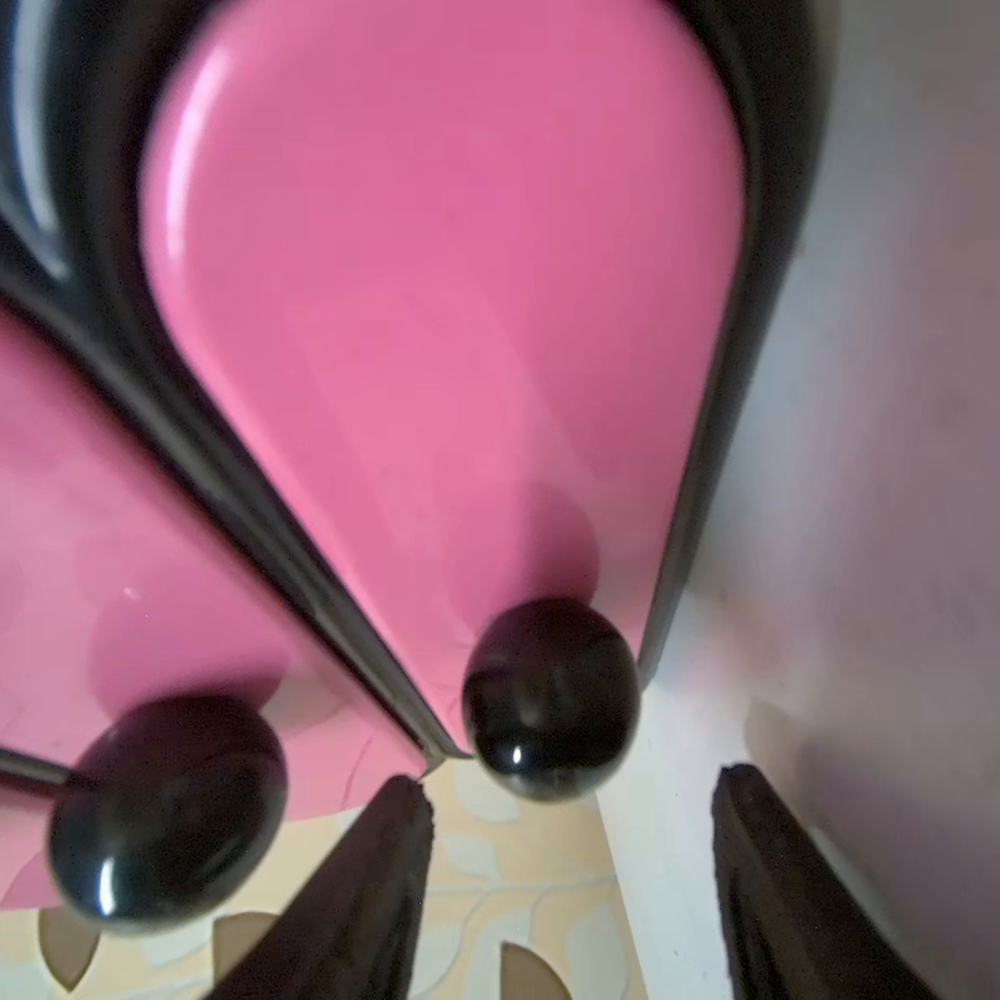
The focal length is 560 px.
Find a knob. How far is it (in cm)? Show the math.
Position in the image: (551, 696)
Opposite edges: (464, 715), (638, 684)
Apparent size = √((638 − 464)² + (715 − 684)²) = 177 px
Physical size ≈ 2.8 cm
Distance = focal length × physical size ÷ apparent size = 560 × 2.8 ÷ 177 = 8.9 cm
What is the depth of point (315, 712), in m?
0.107
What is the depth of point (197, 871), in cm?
8.2
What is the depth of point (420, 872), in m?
0.098
